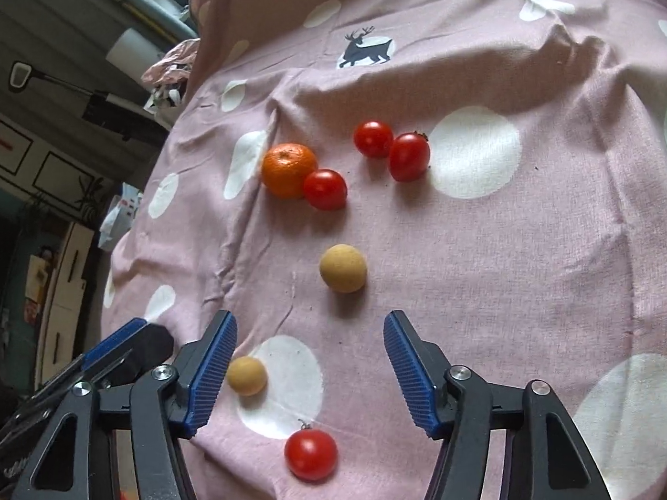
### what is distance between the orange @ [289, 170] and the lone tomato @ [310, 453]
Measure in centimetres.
17.5

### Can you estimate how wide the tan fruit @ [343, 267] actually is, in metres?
0.027

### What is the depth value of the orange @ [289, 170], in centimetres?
19.9

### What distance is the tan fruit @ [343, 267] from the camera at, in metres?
0.158

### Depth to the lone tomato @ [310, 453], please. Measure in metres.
0.117

